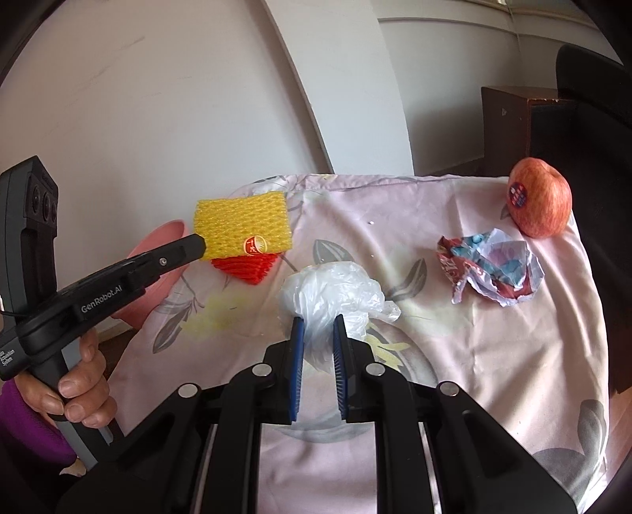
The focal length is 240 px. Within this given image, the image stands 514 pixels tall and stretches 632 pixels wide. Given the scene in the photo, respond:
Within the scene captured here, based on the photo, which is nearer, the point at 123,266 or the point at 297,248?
the point at 123,266

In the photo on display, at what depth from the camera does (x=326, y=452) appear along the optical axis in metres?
0.129

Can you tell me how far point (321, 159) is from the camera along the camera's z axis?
0.794 m

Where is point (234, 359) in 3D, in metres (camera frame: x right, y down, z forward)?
(-0.078, 0.094, 0.207)

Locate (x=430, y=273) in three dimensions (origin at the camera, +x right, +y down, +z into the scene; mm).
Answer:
(105, 12, 208)

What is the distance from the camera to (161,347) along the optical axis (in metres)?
0.243

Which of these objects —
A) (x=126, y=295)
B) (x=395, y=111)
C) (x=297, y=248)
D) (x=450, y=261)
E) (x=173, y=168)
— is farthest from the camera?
(x=173, y=168)

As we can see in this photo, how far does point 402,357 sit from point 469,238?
0.397 ft

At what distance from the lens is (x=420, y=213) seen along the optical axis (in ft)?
0.859

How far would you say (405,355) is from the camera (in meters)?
0.165

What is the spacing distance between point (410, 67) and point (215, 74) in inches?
29.35

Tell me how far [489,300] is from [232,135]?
78.4 cm

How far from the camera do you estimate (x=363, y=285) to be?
5.24 inches

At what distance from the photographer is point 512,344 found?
13.3 centimetres

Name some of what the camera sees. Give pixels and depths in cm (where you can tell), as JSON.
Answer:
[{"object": "yellow net", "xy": [241, 227]}, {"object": "wrapper", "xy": [490, 271], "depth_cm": 15.8}, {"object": "white plastic bag", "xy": [336, 293], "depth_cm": 12.9}, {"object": "red net", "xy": [247, 267]}]

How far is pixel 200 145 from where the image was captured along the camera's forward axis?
66.1 centimetres

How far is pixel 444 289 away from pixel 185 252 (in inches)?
8.32

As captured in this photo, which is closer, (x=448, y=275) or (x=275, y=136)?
(x=448, y=275)
